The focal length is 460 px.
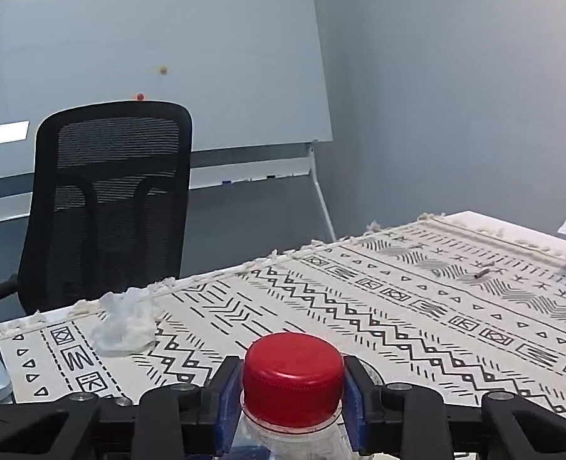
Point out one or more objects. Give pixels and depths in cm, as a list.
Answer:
- cap [293,376]: 11.4 cm

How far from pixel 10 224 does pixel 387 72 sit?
2.01 m

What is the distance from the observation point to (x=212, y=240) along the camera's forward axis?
2.32m

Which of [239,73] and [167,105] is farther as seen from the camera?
[239,73]

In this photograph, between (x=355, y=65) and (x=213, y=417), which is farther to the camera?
(x=355, y=65)

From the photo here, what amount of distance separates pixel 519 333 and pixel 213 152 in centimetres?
187.8

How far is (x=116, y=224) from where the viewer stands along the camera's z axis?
1115 mm

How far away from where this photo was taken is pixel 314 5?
254.9 centimetres

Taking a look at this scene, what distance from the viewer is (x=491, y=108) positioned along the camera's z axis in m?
1.96

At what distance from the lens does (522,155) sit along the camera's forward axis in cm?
186.6

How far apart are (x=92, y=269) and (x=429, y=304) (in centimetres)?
87.9

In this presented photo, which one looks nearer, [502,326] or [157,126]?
[502,326]

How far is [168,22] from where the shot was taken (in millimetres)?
1982

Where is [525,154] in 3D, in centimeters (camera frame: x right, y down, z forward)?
(107.3, -35.0, 185.4)

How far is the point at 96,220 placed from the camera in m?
1.13

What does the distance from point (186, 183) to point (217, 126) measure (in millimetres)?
1224

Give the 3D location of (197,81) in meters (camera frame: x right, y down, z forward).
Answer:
(-0.403, -0.702, 2.091)

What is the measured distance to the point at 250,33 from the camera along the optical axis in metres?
2.24
